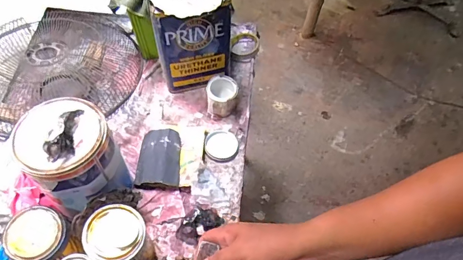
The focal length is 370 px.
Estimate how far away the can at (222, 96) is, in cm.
87.9
